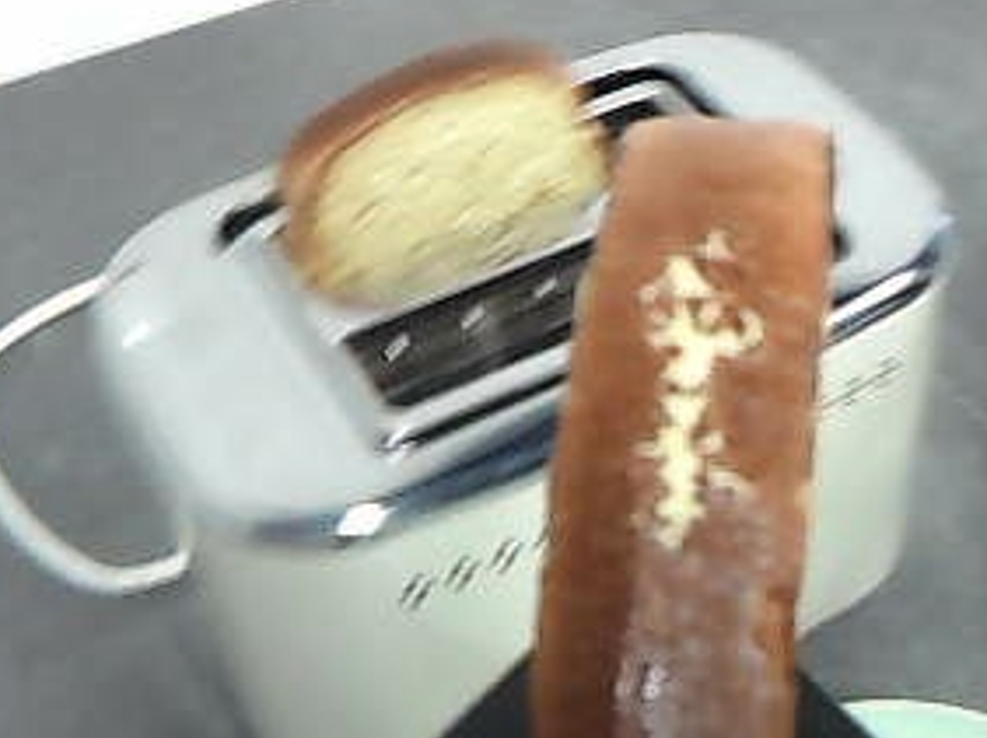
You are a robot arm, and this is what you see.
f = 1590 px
Question: How far from the camera would you say the toaster at <351, 459> is (centimeters)? Round it. Say it as you would aloud.
Answer: forty-three centimetres

Question: Is the bread at <460, 162> small enough across to fit a 3 centimetres opening? Return a boolean.
Answer: false

Question: Length of the bread at <460, 162> (centimeters)? Round it. Say it as you would aloud.
Answer: ten centimetres

